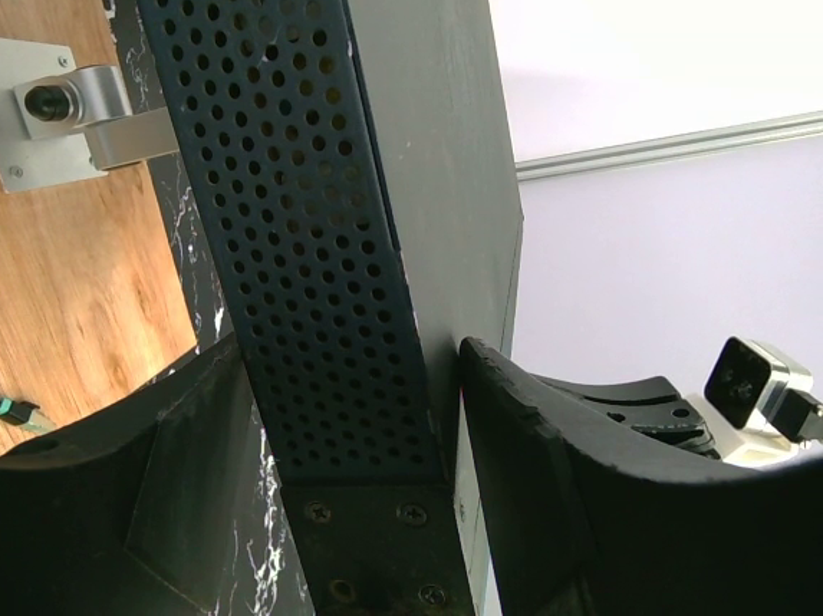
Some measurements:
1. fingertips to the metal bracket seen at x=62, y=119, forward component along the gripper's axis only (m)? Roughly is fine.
Approximately 0.23 metres.
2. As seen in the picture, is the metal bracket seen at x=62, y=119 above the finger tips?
Yes.
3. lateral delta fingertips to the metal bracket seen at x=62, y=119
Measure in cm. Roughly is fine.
Left by 20 centimetres.
